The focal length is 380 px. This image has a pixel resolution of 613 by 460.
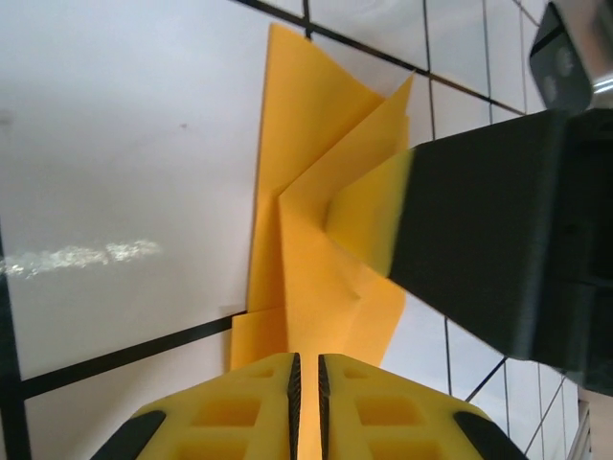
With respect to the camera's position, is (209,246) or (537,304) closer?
(537,304)

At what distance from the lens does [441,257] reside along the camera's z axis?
9.4cm

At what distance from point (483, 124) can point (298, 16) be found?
187 mm

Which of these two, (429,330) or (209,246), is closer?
(209,246)

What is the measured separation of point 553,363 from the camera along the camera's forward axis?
8.5 cm

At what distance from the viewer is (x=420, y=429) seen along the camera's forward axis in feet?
0.192

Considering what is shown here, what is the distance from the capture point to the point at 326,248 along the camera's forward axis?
0.476ft

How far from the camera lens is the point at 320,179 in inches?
5.64

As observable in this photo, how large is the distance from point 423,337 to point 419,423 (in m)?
0.143

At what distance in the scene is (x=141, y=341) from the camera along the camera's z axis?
0.311ft

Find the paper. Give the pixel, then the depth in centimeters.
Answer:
(316, 258), 14.1 centimeters

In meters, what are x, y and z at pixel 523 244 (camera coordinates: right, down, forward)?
(0.049, 0.003, 0.085)

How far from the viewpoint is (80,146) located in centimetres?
8.6

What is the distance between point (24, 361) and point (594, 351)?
12.8 centimetres

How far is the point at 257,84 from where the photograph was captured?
123mm

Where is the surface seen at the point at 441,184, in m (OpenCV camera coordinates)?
(0.035, -0.012, 0.097)

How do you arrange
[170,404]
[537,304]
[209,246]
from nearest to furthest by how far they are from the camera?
[170,404] < [537,304] < [209,246]
